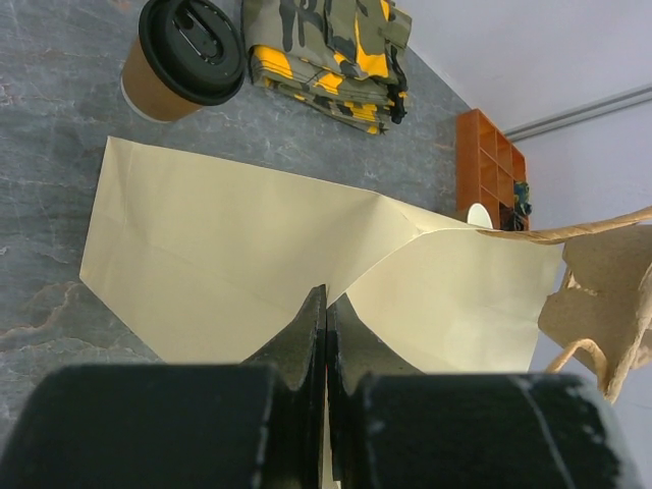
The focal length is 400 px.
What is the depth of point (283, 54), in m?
0.461
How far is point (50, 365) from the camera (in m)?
0.300
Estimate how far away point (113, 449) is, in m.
0.030
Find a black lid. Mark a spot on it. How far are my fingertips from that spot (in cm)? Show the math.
Where the fingertips would meet: at (327, 295), depth ≈ 14.9 cm
Black lid: at (191, 43), depth ≈ 30.5 cm
Ahead = object depth - fingertip depth = 30.5 - 14.9 = 15.6 cm
Right of the fingertips ≈ -10.7 cm
Down from the fingertips ≈ -17.5 cm
Total distance = sqrt(ahead^2 + right^2 + down^2) = sqrt(15.6^2 + (-10.7)^2 + (-17.5)^2) = 25.8 cm
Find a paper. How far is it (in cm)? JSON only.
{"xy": [209, 249], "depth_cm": 19.6}
